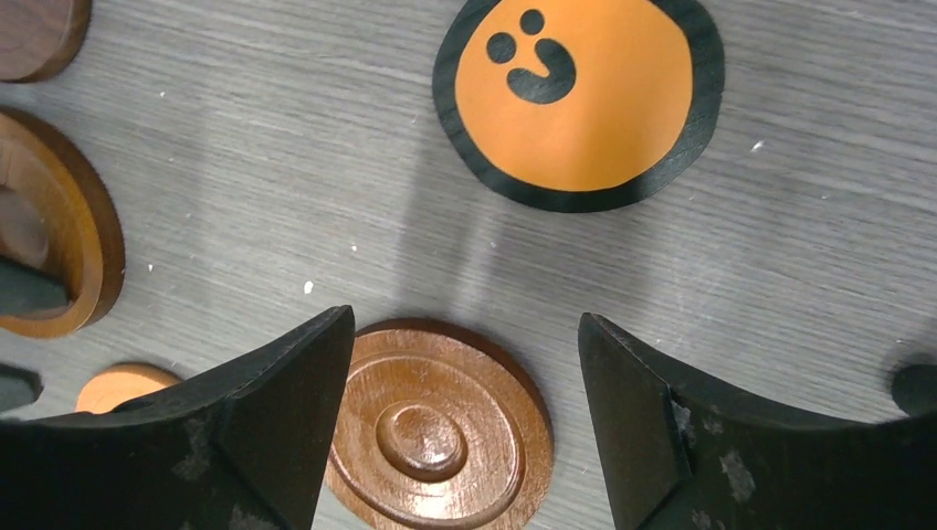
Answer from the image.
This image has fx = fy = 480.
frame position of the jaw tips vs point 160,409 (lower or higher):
Higher
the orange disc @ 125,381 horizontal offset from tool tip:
0.168 m left
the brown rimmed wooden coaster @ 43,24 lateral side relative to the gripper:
Left
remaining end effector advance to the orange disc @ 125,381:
0.022 m
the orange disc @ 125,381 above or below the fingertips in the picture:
Below
